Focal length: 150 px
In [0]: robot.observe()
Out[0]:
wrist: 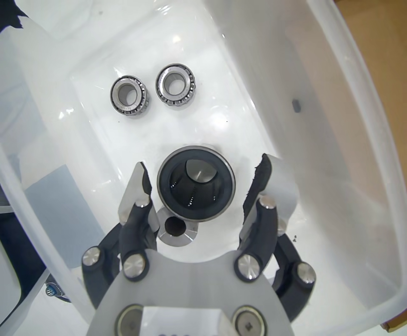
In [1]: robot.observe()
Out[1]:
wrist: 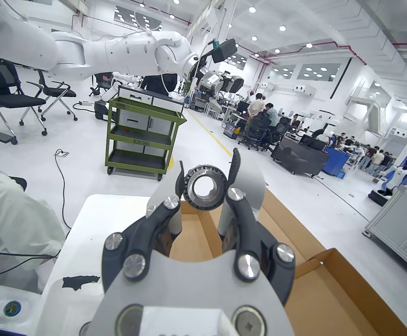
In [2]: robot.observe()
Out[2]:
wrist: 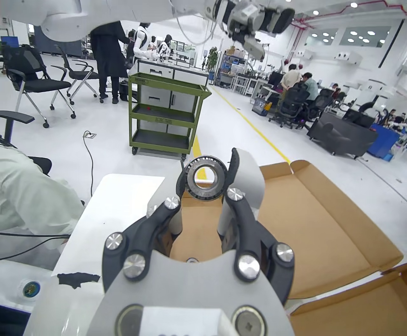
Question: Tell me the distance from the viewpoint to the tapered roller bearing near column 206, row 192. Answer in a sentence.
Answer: That's 12.3 cm.

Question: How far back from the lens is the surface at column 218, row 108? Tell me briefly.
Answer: 344.5 cm from the camera.

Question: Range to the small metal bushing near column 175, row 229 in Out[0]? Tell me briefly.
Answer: About 12.3 cm from the camera.

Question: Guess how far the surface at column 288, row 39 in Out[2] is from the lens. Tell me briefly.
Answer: Roughly 497.2 cm from the viewpoint.

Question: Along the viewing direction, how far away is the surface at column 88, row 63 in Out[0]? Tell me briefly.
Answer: About 16.1 cm from the camera.

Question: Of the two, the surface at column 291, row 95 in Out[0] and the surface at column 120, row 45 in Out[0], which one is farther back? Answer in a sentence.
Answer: The surface at column 120, row 45 in Out[0] sits farther back.

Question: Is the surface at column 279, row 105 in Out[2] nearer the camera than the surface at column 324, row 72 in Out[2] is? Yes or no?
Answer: yes

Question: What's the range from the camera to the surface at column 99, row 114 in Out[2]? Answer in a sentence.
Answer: The surface at column 99, row 114 in Out[2] sits about 216.1 cm away.

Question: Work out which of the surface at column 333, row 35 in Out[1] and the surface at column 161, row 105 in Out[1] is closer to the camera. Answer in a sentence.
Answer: It looks like the surface at column 161, row 105 in Out[1] is nearer.

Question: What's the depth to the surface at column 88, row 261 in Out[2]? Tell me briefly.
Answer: 31.8 cm.

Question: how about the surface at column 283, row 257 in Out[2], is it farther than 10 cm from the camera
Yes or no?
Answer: no

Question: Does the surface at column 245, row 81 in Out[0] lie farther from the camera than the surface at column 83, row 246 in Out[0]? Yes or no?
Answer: no

